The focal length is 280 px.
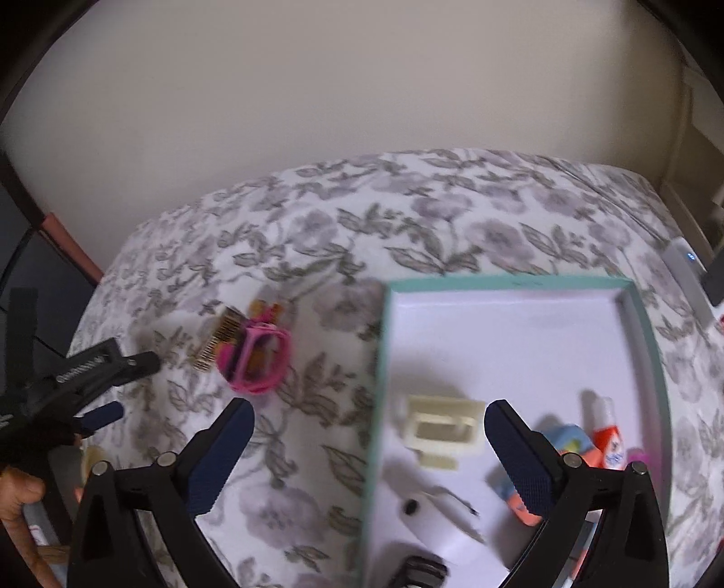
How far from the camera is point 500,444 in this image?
89mm

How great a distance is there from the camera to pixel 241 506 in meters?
0.177

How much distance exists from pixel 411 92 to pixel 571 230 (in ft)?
0.954

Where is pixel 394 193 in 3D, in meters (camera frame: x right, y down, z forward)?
(0.034, -0.157, 0.321)

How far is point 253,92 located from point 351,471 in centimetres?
54.6

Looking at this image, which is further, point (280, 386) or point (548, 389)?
point (280, 386)

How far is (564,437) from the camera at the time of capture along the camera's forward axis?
0.135 meters

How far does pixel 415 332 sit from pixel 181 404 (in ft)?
0.833

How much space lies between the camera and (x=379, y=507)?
161 millimetres

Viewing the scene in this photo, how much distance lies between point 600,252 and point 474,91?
11.08 inches

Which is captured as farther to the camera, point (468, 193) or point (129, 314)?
point (129, 314)

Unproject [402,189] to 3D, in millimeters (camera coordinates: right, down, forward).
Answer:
(45, -164, 324)

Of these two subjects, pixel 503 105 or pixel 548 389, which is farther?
pixel 503 105

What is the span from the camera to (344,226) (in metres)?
0.307

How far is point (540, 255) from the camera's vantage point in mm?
232

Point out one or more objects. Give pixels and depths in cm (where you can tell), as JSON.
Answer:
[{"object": "red-and-white tube", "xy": [607, 434]}, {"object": "pink toy", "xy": [255, 359]}, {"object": "teal-rimmed box", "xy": [511, 282], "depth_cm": 19.8}, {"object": "cream wall", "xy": [362, 91], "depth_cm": 31.3}]

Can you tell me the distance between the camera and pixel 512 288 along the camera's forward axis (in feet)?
0.666

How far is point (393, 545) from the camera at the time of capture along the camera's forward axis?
0.143 m
